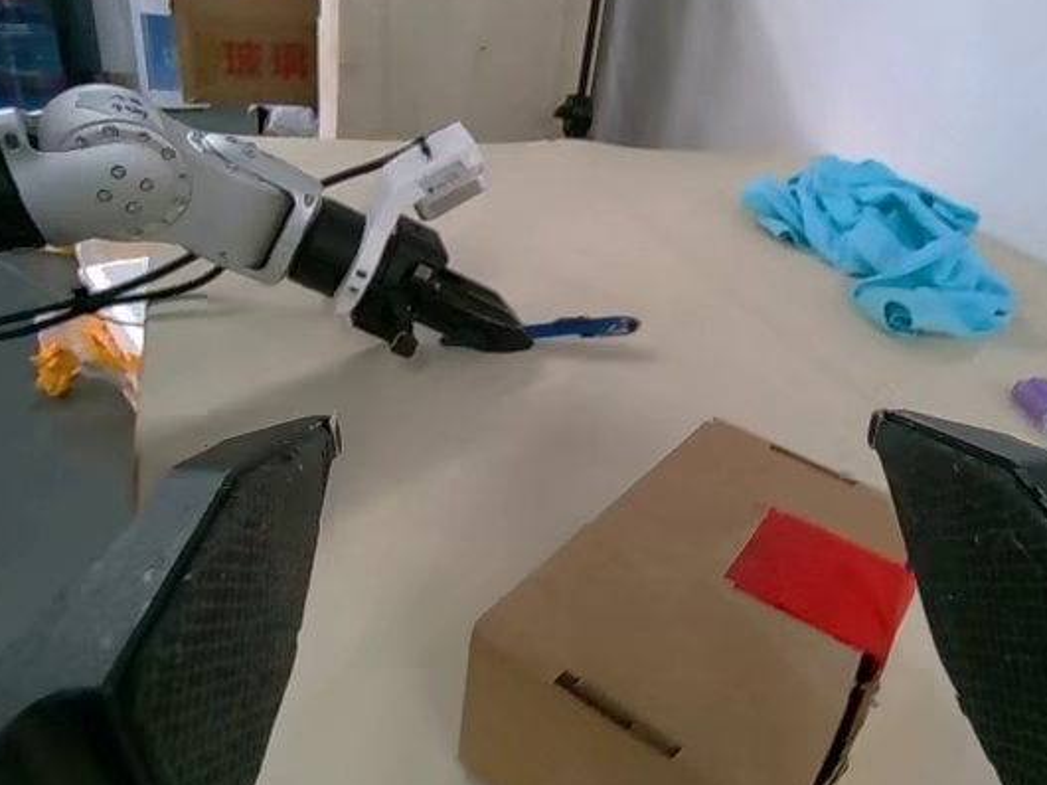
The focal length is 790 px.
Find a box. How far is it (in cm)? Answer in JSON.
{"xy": [658, 708], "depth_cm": 18.9}
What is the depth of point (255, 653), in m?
0.075
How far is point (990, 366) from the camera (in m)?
0.530
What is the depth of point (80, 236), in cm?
32.8
